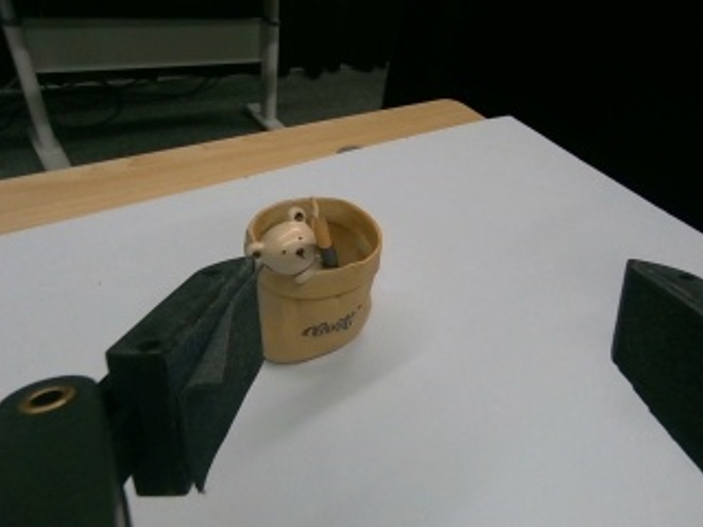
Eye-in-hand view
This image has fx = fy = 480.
From the camera's viewpoint, the farther of the surface at [359, 359] and the surface at [343, 159] is the surface at [343, 159].
The estimated distance from the surface at [56, 209] to the surface at [124, 222] is 7.3 centimetres.
The surface at [56, 209] appears at a camera distance of 40.5 centimetres.
In the depth comparison of the surface at [506, 152] and the surface at [317, 36], the closer one is the surface at [506, 152].
The estimated depth of the surface at [124, 222] from the camera is 37.6 centimetres.
As far as I can tell, the surface at [335, 80] is 238.3 centimetres from the camera.
Going straight from the surface at [335, 80] to the surface at [506, 152] covers 200.3 centimetres.
